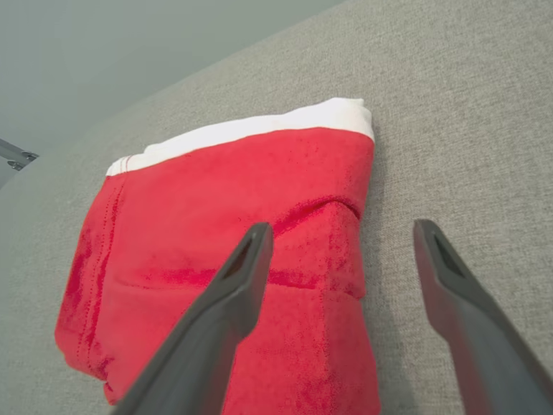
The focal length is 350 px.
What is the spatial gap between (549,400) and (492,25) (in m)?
0.207

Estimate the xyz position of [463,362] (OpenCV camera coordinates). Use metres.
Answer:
(0.038, 0.032, 0.067)

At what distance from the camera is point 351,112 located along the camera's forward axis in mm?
180

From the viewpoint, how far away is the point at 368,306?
156mm

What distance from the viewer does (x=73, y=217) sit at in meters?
0.358

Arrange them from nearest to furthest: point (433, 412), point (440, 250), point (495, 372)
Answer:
point (495, 372)
point (440, 250)
point (433, 412)

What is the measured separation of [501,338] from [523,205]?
0.097 metres

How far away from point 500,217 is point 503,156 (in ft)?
0.100

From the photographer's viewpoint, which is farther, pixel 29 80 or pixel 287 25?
pixel 29 80

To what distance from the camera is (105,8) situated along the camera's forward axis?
2.147 feet

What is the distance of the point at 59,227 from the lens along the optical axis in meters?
0.368

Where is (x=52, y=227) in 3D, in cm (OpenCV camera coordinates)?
(-21.9, 2.0, 38.0)

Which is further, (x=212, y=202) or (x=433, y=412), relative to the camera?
(x=212, y=202)

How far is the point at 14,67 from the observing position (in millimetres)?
798

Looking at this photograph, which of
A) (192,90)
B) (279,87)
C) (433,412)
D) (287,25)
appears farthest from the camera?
(287,25)

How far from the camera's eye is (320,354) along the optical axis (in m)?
0.126

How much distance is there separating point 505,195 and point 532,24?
0.107 meters

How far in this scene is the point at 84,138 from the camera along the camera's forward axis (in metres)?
0.460

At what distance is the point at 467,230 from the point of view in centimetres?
14.4

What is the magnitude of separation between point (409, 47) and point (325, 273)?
0.526 feet

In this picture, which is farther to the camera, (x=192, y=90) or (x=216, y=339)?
(x=192, y=90)

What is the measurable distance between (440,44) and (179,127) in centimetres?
22.3

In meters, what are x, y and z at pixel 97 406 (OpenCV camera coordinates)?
(-0.108, 0.122, 0.231)
